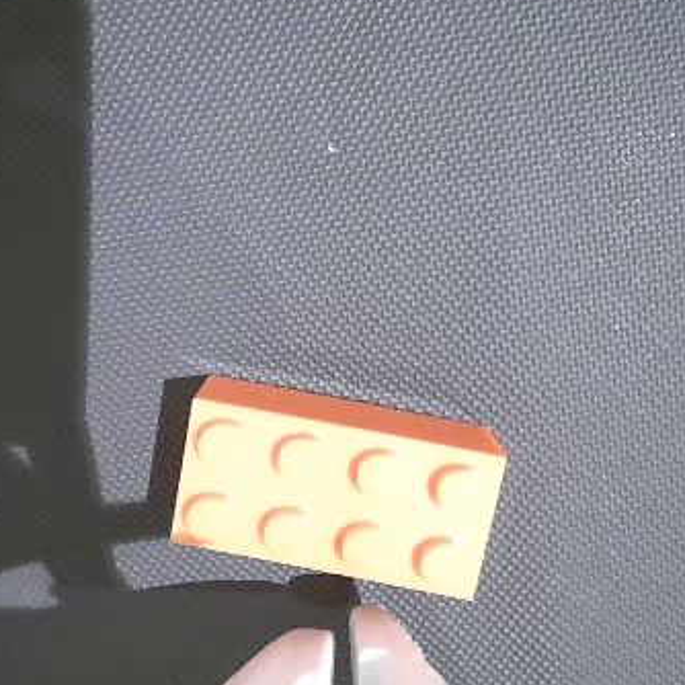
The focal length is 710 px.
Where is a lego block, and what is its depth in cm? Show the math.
Position in the image: (316, 482)
Endpoints: (185, 456), (491, 516)
Apparent size = sqrt((491 - 185)^2 + (516 - 456)^2) = 312 px
Real size ≈ 3.6 cm
Distance from the camera = focal length * real size / apparent size = 710 * 3.6 / 312 = 8.2 cm
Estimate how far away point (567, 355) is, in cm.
8.9
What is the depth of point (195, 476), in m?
0.083
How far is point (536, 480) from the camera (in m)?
0.090
